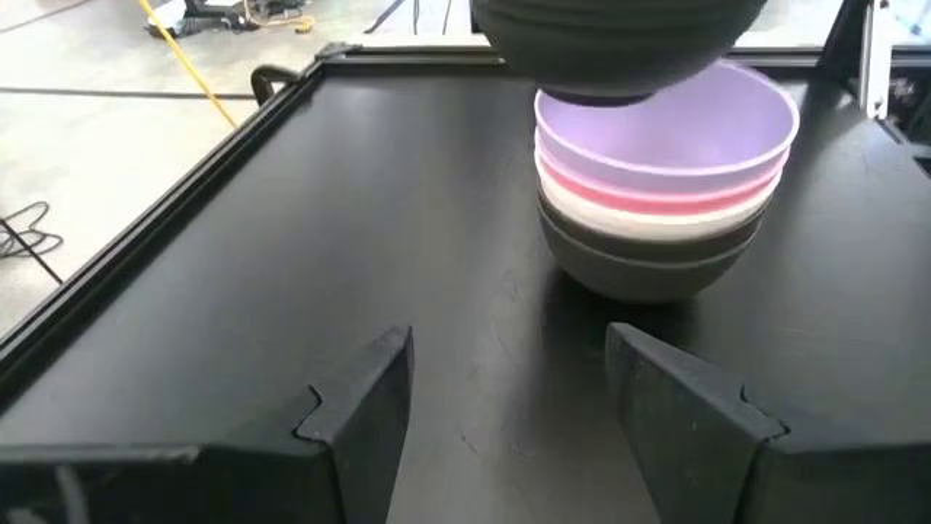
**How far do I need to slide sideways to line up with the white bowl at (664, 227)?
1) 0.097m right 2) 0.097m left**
1

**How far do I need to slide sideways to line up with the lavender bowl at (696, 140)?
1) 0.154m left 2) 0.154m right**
2

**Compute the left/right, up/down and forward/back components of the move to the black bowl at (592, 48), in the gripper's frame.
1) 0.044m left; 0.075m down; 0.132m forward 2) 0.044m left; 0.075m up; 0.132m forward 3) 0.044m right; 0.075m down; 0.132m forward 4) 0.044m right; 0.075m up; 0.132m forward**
4

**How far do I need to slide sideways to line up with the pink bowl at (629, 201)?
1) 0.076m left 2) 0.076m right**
2

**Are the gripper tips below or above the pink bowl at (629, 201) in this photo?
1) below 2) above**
1

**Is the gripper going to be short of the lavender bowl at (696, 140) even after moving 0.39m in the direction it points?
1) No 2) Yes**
1

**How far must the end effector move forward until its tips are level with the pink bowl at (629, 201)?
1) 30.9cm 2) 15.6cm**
2

